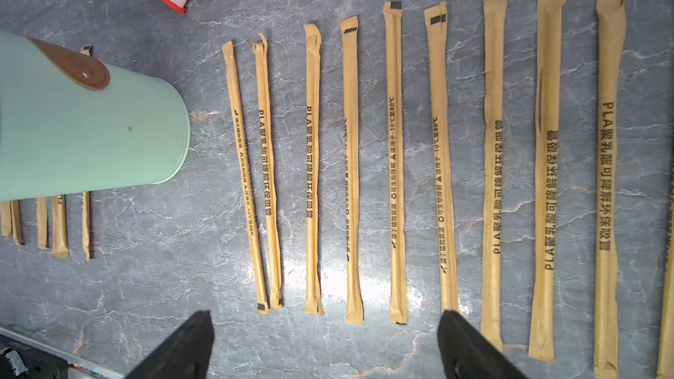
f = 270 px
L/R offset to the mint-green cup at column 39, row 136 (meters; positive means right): -0.17
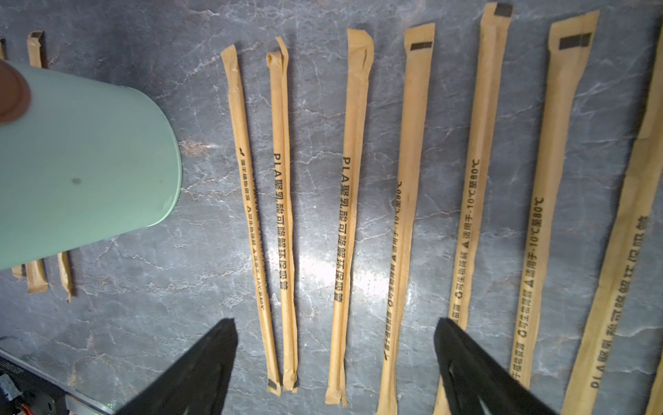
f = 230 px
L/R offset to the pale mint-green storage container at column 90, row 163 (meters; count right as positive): -0.13
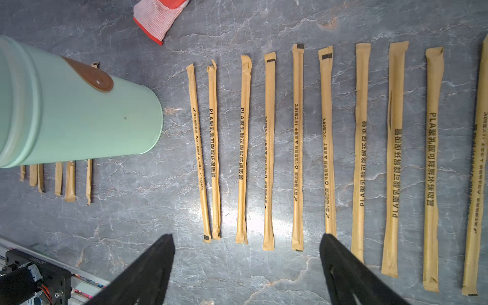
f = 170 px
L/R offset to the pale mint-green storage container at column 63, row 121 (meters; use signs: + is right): -0.16
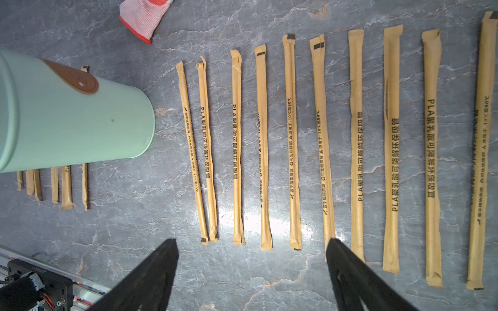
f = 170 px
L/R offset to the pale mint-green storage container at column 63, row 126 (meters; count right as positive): -0.18
